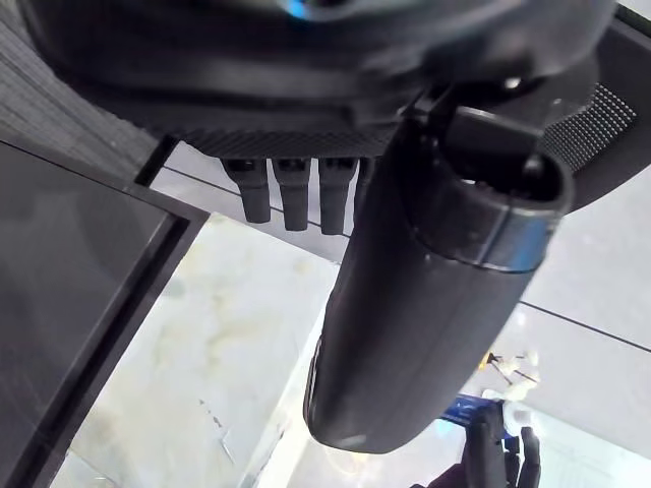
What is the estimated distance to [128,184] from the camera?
1.111 ft

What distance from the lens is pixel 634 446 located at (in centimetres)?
60.0

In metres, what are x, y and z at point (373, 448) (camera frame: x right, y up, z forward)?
(0.008, -0.046, 0.075)

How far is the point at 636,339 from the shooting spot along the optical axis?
2.131 ft

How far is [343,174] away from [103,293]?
11.69 inches

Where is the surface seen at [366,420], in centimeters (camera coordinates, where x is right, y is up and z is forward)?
(0.6, -3.5, 6.8)

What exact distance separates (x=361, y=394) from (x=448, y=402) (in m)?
0.02

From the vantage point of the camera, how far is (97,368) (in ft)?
0.91

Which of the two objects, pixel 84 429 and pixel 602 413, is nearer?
pixel 84 429

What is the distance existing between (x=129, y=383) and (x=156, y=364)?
2.6 cm

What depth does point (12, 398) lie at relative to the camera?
0.28 metres

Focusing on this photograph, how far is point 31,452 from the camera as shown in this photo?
0.849 feet

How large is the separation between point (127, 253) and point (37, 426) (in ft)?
0.54

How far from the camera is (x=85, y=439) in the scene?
25.7 centimetres

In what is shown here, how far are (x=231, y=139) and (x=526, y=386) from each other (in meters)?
0.68

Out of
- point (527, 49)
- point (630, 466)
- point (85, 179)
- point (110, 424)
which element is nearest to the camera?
point (527, 49)

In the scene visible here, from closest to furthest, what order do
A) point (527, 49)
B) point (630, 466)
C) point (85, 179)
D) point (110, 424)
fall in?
1. point (527, 49)
2. point (110, 424)
3. point (85, 179)
4. point (630, 466)

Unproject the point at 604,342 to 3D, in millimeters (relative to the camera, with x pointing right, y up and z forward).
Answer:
(559, -175, 655)

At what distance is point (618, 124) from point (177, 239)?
40.9 centimetres

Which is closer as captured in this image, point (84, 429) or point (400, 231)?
point (400, 231)

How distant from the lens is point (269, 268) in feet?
0.95

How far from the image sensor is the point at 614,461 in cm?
59.6

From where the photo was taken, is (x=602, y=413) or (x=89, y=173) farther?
(x=602, y=413)
